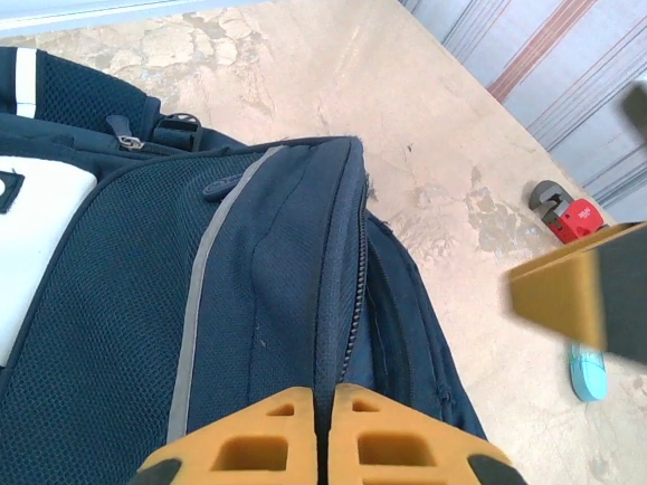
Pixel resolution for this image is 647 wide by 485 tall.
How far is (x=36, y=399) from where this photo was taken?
183 mm

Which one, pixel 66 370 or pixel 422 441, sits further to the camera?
pixel 66 370

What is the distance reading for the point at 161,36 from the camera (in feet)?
1.390

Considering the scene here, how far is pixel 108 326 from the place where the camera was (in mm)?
209

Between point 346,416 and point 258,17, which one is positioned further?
point 258,17

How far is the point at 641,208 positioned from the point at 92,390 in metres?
0.707

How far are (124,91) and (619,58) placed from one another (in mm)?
590

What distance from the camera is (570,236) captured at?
494 mm

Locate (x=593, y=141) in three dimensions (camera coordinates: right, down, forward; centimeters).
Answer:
(38.3, -14.3, 62.2)

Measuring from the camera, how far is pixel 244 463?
7.3 cm

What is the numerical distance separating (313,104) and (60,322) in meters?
0.334

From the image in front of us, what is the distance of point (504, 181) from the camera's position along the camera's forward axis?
521 mm

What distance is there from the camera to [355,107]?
1.588 feet

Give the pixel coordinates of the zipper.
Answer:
(358, 284)

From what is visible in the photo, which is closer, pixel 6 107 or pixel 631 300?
pixel 631 300

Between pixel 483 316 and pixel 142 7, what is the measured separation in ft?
1.478

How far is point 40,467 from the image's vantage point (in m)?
0.168

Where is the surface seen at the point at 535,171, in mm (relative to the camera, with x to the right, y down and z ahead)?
(270, -90, 558)
